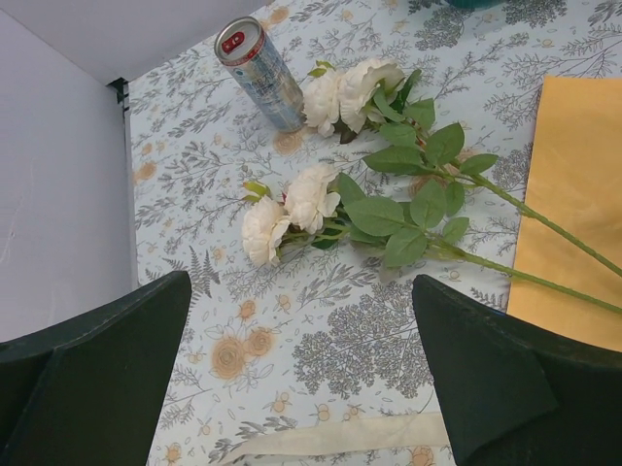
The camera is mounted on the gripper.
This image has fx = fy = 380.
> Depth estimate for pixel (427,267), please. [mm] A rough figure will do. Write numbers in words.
three hundred sixty-six millimetres
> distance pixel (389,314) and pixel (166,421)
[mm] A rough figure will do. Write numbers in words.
two hundred seventy-six millimetres
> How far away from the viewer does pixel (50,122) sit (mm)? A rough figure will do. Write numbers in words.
five hundred fifteen millimetres
